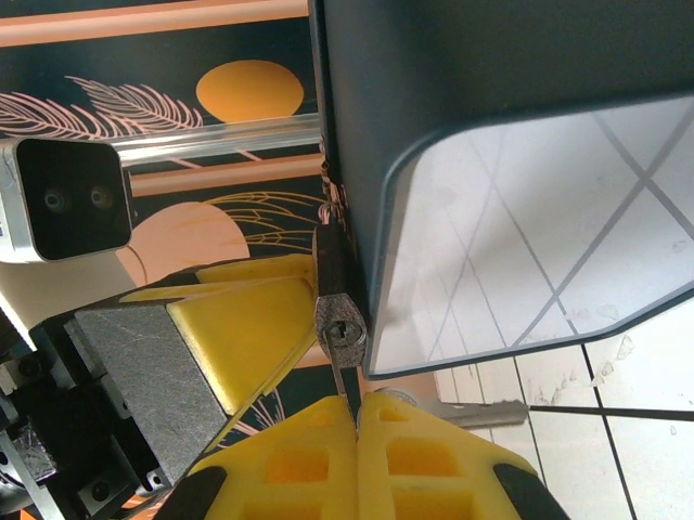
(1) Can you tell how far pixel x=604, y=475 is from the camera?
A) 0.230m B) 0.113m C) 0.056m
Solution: A
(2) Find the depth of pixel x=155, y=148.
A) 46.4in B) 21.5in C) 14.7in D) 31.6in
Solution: D
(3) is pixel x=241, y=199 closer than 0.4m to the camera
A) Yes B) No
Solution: B
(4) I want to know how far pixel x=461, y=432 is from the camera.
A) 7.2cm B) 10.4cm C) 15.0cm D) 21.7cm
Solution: A
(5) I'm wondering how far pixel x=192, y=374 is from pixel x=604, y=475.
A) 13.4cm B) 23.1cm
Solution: B
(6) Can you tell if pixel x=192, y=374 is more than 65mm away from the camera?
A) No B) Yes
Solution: B
